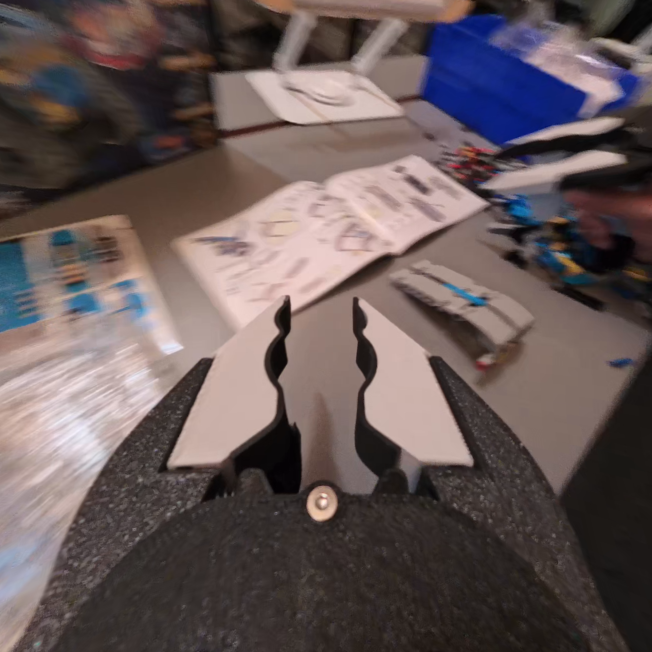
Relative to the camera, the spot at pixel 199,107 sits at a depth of 0.303 m.
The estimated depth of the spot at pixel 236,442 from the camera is 0.066 m.
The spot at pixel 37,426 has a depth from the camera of 0.167 m.
